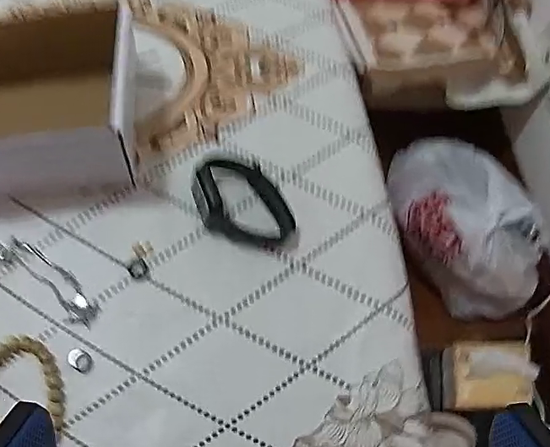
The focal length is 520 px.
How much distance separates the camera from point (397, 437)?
0.302m

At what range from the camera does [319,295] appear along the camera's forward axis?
340mm

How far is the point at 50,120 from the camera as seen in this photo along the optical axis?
37.5 centimetres

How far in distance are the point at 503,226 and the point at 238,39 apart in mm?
465

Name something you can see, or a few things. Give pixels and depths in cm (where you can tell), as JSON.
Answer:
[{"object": "wooden bead bracelet", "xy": [19, 379]}, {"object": "plastic bag", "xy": [471, 226], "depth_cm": 67.5}, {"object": "black wristband", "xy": [242, 202], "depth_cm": 36.4}, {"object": "open empty cardboard box", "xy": [23, 107], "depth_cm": 37.8}, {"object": "tiny charm", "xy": [139, 265], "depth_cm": 33.7}, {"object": "thin silver bracelet", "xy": [57, 280]}]

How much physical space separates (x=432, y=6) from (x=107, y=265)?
2.322 ft

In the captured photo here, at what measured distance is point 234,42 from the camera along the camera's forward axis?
1.399 feet

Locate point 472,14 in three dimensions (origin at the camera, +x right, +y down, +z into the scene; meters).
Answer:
(0.338, -0.363, 0.803)

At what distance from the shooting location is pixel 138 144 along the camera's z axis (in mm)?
376

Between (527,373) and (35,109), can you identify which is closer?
(35,109)

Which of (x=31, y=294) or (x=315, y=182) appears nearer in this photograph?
(x=31, y=294)

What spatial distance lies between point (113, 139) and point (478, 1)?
0.760 m

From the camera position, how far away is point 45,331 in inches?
12.27

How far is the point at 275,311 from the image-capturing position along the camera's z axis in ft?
1.092

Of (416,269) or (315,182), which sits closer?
(315,182)

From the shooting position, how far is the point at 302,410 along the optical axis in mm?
307

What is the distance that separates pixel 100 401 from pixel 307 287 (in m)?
0.153

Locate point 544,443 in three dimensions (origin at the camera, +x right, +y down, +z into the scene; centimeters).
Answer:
(5.2, 4.2, 8.5)
